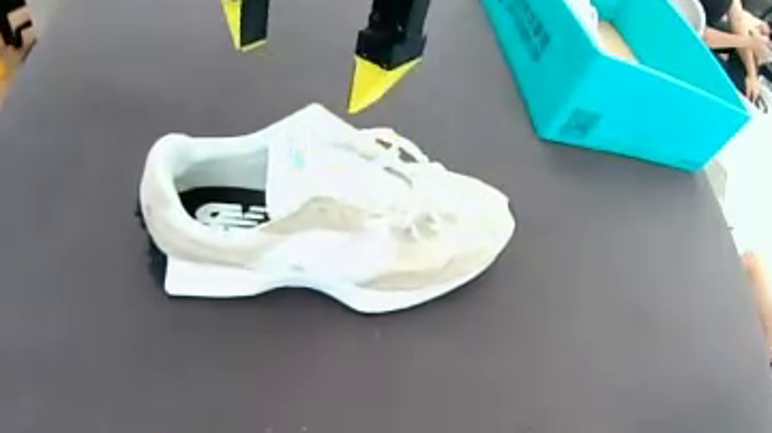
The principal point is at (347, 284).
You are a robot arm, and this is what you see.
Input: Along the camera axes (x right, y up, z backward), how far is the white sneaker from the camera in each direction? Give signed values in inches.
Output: -0.6, 1.8, -10.4
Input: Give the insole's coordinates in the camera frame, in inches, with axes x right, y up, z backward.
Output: -3.9, 2.3, -12.8
